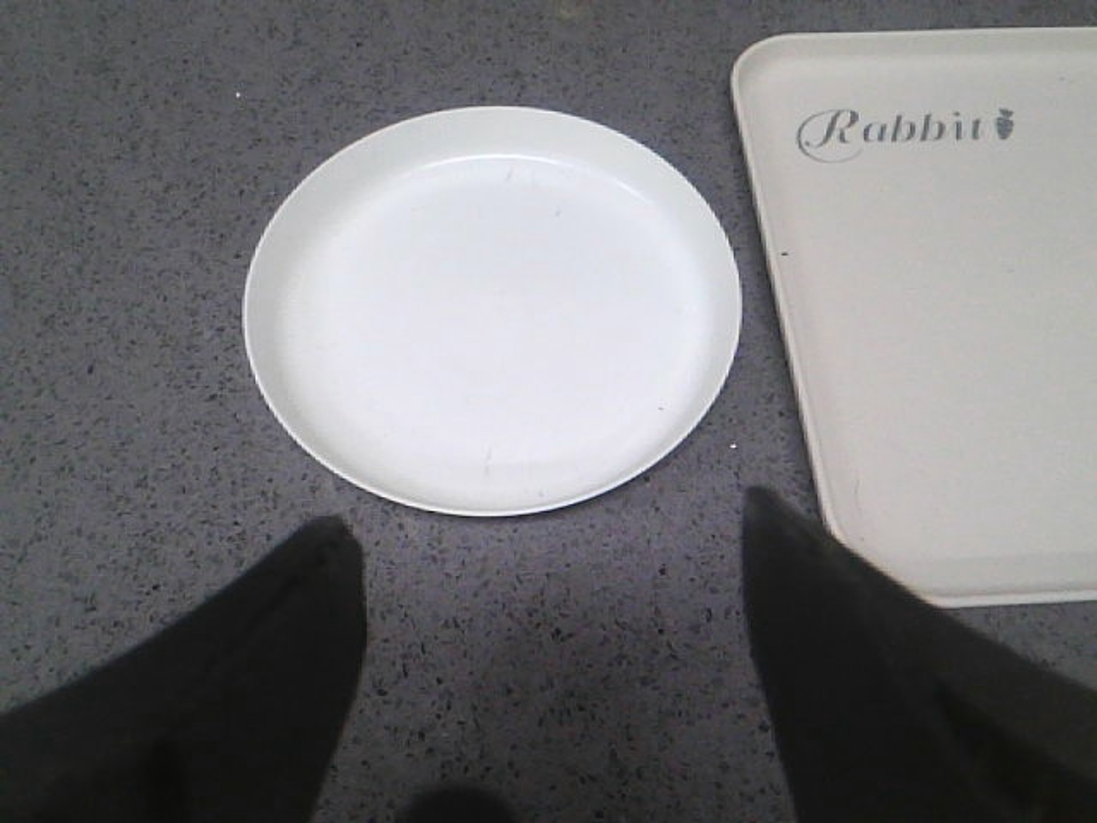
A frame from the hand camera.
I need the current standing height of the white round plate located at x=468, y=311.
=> 1.6 cm
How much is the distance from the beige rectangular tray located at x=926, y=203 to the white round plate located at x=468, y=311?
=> 19.8 cm
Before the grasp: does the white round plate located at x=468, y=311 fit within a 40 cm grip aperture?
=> yes
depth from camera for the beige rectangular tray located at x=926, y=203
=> 35.7 cm
